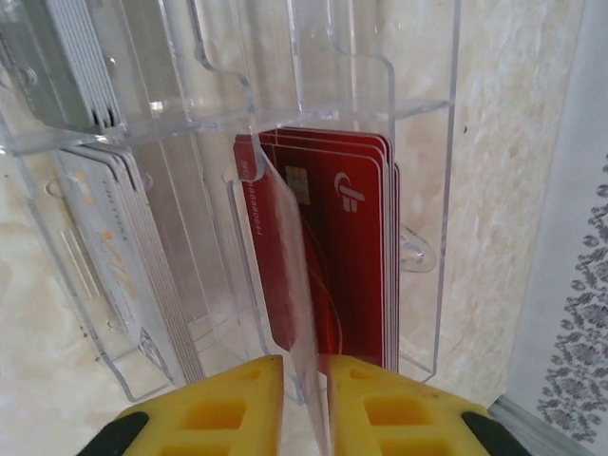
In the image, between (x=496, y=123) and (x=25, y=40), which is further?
(x=496, y=123)

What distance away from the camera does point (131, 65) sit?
0.134 meters

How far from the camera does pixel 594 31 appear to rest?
1.108 ft

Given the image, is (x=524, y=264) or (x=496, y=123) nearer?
(x=496, y=123)

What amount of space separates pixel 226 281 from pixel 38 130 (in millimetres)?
98

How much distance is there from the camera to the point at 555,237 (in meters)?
0.433

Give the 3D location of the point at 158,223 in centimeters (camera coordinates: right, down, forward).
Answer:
(-6.1, -0.3, 15.5)

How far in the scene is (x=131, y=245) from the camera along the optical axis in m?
0.104

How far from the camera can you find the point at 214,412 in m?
0.071

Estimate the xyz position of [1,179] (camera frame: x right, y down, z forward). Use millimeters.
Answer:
(-100, -18, 123)

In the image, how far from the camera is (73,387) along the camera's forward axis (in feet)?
0.520

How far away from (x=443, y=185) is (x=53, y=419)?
0.267 metres

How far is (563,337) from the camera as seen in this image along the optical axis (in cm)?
47.2

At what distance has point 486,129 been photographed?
28.9cm

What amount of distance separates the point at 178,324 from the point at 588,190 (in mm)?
448

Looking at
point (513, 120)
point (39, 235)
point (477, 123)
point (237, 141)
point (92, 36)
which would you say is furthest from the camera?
point (513, 120)

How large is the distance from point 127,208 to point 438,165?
22.4cm
